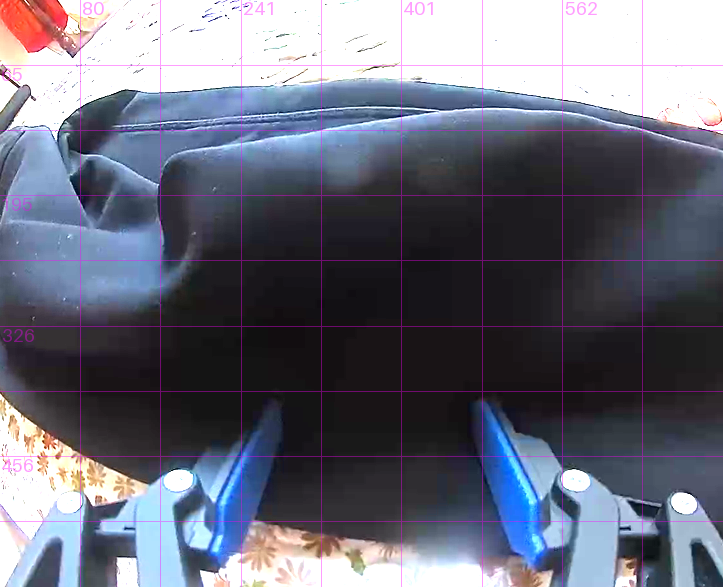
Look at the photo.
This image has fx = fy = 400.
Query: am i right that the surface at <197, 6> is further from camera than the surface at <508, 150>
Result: yes
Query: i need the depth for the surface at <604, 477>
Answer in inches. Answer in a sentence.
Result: The depth is 3.3 inches.
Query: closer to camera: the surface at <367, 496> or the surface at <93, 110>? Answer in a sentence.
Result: The surface at <367, 496> is closer to the camera.
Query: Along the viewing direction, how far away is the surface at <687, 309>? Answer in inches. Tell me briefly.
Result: Estimated at 3.3 inches.
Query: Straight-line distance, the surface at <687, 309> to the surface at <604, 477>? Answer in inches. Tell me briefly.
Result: Just about 2.1 inches.
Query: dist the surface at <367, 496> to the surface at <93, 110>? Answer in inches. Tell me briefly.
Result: Around 11.6 inches, point to point.
